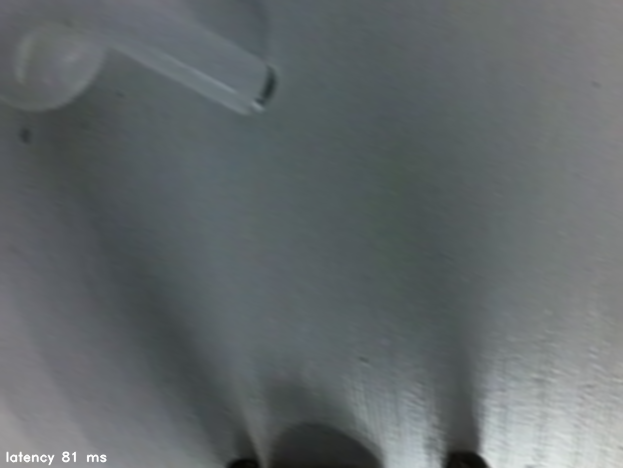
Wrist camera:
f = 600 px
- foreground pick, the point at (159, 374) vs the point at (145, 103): The point at (145, 103)
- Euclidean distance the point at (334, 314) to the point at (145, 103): 35 mm
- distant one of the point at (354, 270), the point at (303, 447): The point at (303, 447)
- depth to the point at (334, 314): 77 mm
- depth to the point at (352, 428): 90 mm
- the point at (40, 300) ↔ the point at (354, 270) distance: 46 mm
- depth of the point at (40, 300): 82 mm
